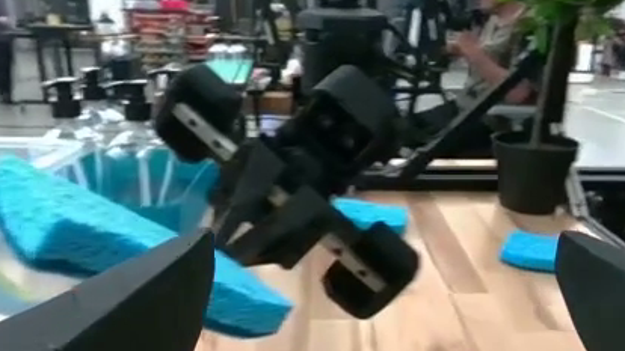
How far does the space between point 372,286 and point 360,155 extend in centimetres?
8.3

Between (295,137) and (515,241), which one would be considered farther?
(515,241)

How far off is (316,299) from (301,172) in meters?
0.210

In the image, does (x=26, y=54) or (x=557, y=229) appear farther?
(x=26, y=54)

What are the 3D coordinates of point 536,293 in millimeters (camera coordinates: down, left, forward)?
(119, -227, 478)

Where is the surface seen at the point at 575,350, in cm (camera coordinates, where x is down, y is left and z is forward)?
(14.6, -22.0, 39.1)

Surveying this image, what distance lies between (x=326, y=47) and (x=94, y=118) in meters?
0.338

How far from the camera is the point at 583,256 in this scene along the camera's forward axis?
93 millimetres

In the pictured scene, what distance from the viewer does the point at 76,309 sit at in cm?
7.1

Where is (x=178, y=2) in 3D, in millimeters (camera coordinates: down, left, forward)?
(-1524, 1162, 4370)

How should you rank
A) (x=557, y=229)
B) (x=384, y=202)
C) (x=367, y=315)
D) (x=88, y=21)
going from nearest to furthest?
(x=367, y=315)
(x=557, y=229)
(x=384, y=202)
(x=88, y=21)

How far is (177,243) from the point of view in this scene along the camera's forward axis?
98mm

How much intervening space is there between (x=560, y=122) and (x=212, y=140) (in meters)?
0.602

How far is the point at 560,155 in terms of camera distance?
65.1 centimetres

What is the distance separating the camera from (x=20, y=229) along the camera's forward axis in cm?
14.1

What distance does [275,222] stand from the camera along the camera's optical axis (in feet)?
0.906

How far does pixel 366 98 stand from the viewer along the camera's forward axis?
0.289 metres

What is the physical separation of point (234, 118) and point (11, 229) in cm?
18.5

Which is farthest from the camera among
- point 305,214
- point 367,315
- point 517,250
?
point 517,250

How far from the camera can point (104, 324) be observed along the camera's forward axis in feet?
0.227

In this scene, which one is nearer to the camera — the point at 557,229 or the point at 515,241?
the point at 515,241

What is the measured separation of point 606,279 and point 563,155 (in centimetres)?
64.0

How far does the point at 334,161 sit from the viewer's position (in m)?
0.313
